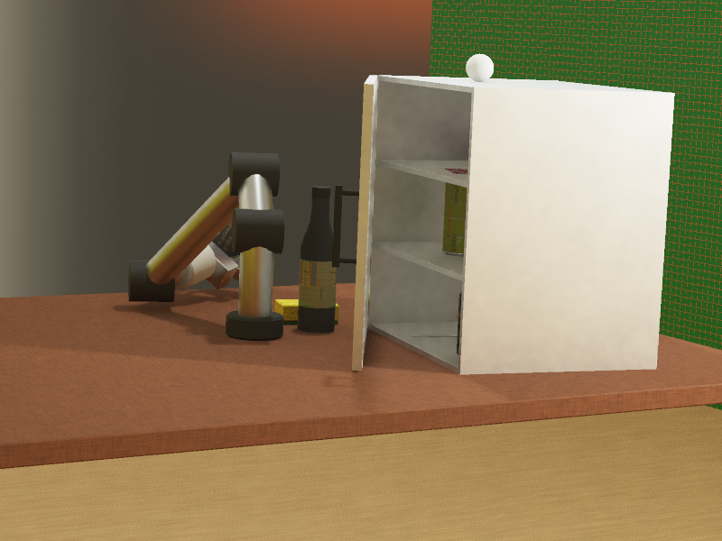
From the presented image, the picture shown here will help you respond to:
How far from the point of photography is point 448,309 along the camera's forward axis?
3.012 metres

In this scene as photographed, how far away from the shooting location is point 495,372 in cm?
262.9

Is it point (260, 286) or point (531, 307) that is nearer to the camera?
point (531, 307)

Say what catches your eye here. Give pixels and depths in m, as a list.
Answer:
- bottle [318, 269]: 2.891 m

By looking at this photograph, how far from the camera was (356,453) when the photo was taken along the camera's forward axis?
5.980m

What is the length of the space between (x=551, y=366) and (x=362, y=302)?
0.303 m

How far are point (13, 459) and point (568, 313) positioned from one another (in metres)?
0.912

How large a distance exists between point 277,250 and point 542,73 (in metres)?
5.044

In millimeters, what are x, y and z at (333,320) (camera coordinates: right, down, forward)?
(-44, 80, 2921)

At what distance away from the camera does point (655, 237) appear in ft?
8.812

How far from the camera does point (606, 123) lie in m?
2.632

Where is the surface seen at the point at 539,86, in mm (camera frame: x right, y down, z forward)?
(267, -276, 2728)

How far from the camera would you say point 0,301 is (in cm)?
308.2

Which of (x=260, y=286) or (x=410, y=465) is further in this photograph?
(x=410, y=465)

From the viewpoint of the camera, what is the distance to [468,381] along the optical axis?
256.1 centimetres

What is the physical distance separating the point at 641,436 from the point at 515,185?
3.953 meters

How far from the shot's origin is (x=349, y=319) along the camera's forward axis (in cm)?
304.8

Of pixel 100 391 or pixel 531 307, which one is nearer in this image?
pixel 100 391
